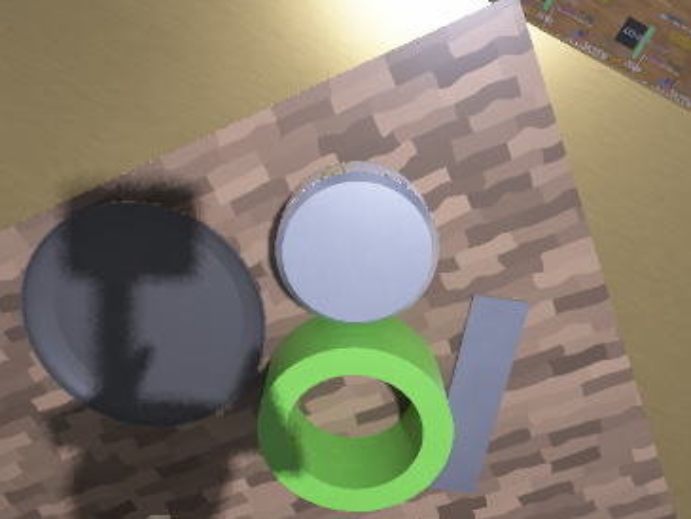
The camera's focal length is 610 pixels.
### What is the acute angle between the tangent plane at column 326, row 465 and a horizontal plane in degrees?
90

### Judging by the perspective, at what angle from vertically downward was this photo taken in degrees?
20

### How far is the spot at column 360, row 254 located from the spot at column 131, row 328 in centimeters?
15.4

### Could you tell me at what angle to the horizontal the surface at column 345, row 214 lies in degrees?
0

